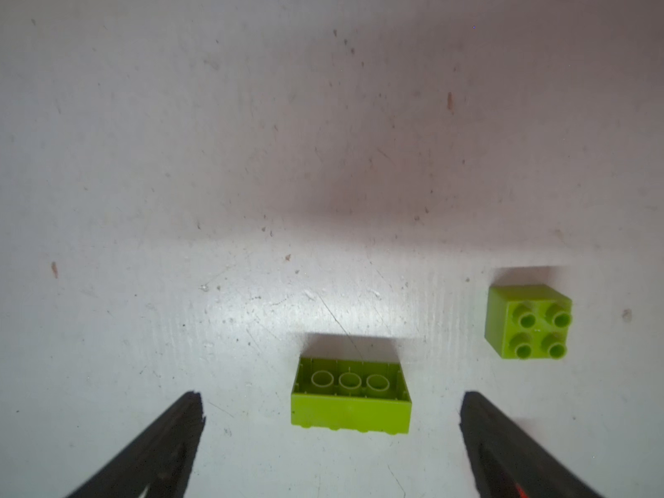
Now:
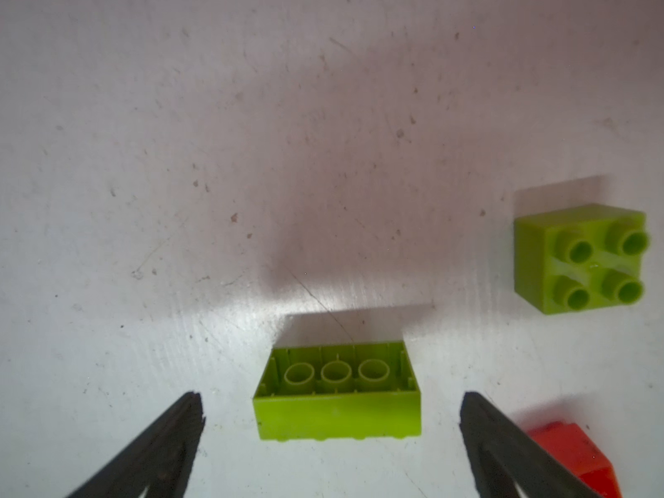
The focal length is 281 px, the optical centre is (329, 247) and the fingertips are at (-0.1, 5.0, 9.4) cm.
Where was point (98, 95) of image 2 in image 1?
[201, 157]
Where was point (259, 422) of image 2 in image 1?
[293, 411]
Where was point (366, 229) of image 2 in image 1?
[384, 279]
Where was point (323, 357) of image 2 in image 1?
[338, 368]
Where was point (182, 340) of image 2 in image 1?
[230, 342]
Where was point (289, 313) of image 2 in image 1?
[317, 332]
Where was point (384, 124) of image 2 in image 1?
[406, 209]
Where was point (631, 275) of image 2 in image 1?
[560, 340]
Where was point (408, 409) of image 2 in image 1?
[401, 414]
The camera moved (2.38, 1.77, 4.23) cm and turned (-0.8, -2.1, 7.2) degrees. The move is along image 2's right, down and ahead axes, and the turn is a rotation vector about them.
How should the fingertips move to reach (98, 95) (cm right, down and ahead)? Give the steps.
Match in image 1: (201, 157)
Lens distortion: small
With the camera's turn undone = (201, 157) rotated by (0.8, 2.1, -7.2) degrees = (202, 170)
Shift in x = 202 - 98 = 104 px
Pixels from centre = 202 - 329 = -127 px
Depth = (focal length * move right - pixels from centre * move ahead) / shift = (281 * 2.38 - (-127) * 4.23) / 104 = (668.78 - (-537.21)) / 104 = 1205.99 / 104 = 11.6 cm
Right of the camera ~ -9.5 cm
Down from the camera ~ -5.9 cm
Offset = (right, down, depth) - fingertips = (-9.5, -5.9, 11.6) - (-0.1, 5.0, 9.4) = (-9.4, -10.9, 2.2) cm
Between the fingers? no
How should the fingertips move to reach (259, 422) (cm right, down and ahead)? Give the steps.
Match in image 1: (293, 411)
Lens distortion: small
With the camera's turn undone = (293, 411) rotated by (0.8, 2.1, -7.2) degrees = (324, 408)
Shift in x = 324 - 259 = 65 px
Pixels from centre = 324 - 329 = -5 px
Depth = (focal length * move right - pixels from centre * move ahead) / shift = (281 * 2.38 - (-5) * 4.23) / 65 = (668.78 - (-21.15)) / 65 = 689.93 / 65 = 10.6 cm
Right of the camera ~ -2.6 cm
Down from the camera ~ 6.2 cm
Offset = (right, down, depth) - fingertips = (-2.6, 6.2, 10.6) - (-0.1, 5.0, 9.4) = (-2.5, 1.2, 1.2) cm
Between the fingers? maybe
